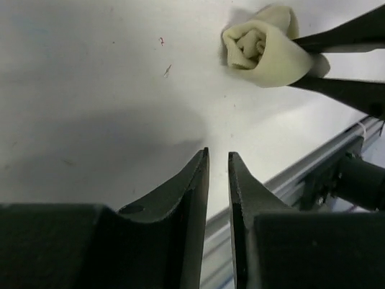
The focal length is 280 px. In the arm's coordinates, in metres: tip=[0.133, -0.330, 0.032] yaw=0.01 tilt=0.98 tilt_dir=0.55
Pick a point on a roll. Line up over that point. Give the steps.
Roll: pixel (259, 53)
Going straight down, the gripper lands at: (189, 143)
Gap right in the picture ≈ 0.036 m
Gap up in the picture ≈ 0.049 m
Picture right, in the arm's axes = (cos(yaw), sin(yaw)) = (cos(0.01), sin(0.01)) = (1.000, 0.010)
Picture up, in the arm's axes = (-sin(yaw), cos(yaw)) = (-0.010, 1.000)
Move = gap right × picture right + gap up × picture up = 0.036 × (1.000, 0.010) + 0.049 × (-0.010, 1.000) = (0.036, 0.049) m
Goal = tip + move = (0.133, -0.330) + (0.036, 0.049) = (0.169, -0.281) m
Distance to move = √(0.036² + 0.049²) = 0.061 m
Lined up before the move (within 0.02 m)? 0.061 ≥ 0.02, so no
